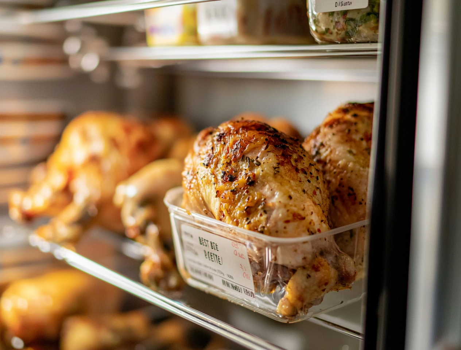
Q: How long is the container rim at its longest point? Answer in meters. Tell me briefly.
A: 0.188 m or so.
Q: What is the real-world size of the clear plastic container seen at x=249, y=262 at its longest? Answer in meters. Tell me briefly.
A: Estimated 0.182 m.
